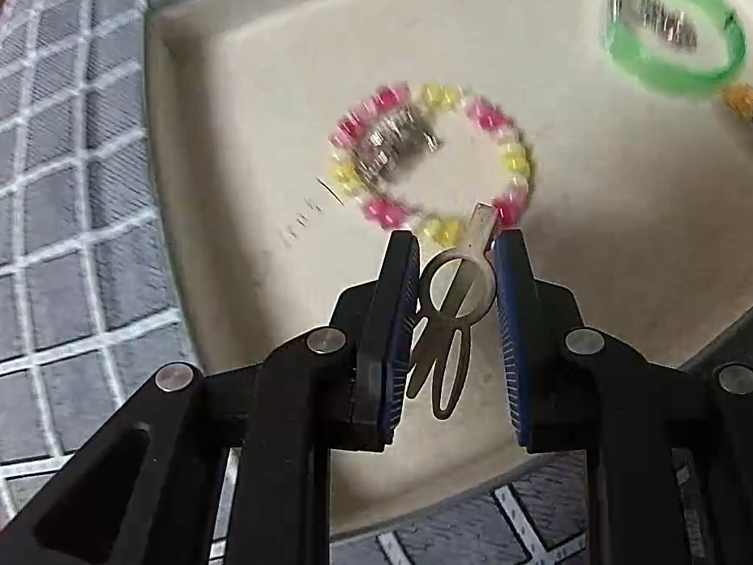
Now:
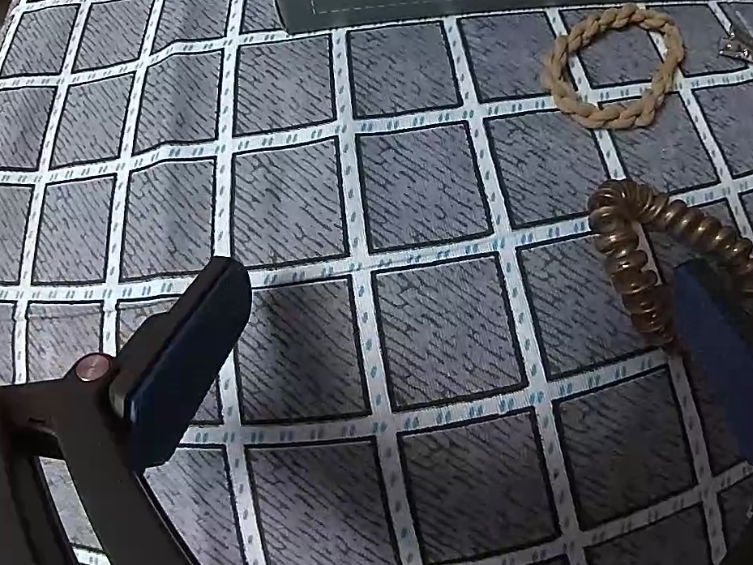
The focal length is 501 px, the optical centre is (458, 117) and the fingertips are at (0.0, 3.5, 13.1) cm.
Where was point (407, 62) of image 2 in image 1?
[462, 534]
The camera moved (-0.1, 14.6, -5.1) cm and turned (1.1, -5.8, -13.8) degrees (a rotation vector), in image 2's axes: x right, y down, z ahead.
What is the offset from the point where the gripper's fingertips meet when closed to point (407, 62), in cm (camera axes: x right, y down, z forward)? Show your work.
Match in image 1: (462, 534)
Lens distortion: too large to triangulate
Depth by eye: about 16.4 cm
Right of the camera = (x - centre x) * depth / focal length = (407 - 458) * 16.4 / 501 = -1.7 cm
Down from the camera = (y - centre y) * depth / focal length = (62 - 117) * 16.4 / 501 = -1.8 cm
From the fingertips = (right, down, depth) - fingertips = (-1.7, -1.8, 16.4) - (0.0, 3.5, 13.1) = (-1.7, -5.3, 3.3) cm
Is that point where the fingertips would close? no
